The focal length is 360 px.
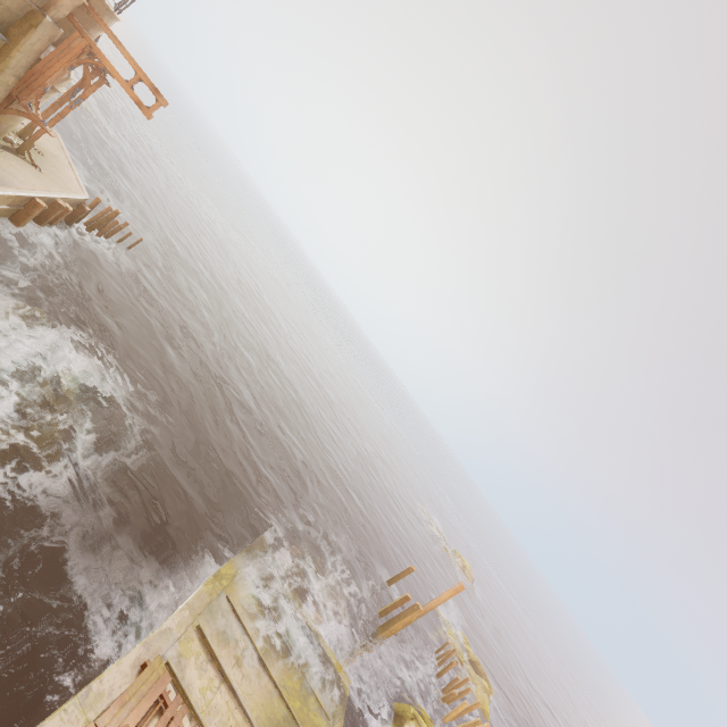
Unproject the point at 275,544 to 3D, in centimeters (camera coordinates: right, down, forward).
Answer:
(-423, 871, 1747)

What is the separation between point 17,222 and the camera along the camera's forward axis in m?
15.0

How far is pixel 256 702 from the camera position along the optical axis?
1069 centimetres

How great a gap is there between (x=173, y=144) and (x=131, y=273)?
2942 inches

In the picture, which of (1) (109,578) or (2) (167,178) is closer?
(1) (109,578)

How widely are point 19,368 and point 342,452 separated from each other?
31.0m

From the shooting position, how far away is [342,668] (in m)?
15.4

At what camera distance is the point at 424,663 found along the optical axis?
24281 millimetres

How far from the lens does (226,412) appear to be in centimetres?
2266

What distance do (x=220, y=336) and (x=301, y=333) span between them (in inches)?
1474

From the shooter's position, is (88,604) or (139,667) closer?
(139,667)

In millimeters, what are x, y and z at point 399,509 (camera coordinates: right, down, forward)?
(4525, 18459, 45969)

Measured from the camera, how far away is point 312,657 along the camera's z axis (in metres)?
14.3

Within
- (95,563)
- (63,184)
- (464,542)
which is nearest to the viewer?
(95,563)

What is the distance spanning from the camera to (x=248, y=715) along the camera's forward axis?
33.2 feet

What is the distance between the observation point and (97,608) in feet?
30.9

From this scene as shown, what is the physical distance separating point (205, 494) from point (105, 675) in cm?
854

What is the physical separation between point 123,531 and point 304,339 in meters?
56.2

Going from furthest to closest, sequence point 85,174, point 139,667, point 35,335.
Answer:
point 85,174 > point 35,335 > point 139,667

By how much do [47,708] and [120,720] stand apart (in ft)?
5.18

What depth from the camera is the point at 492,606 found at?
59.3 m

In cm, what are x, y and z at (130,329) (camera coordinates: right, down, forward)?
(-1235, -177, 1923)

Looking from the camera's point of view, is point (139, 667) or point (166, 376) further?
point (166, 376)
